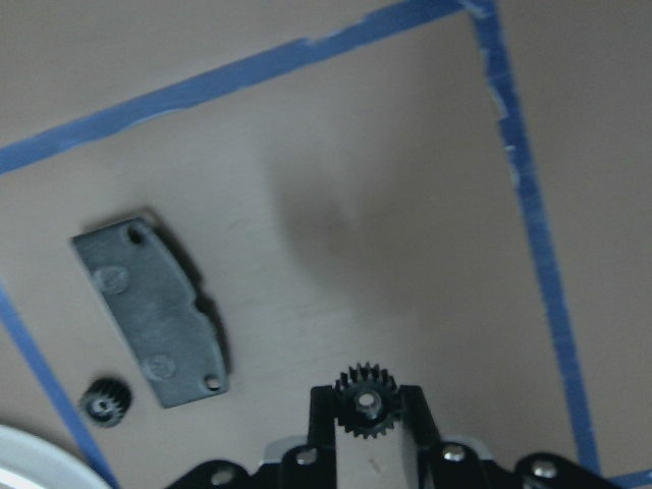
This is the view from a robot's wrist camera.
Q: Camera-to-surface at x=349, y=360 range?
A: around 8.7 in
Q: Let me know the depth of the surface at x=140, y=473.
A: around 9.7 in
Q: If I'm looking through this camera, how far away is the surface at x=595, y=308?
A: around 8.2 in
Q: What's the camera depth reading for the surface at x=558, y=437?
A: around 9.1 in
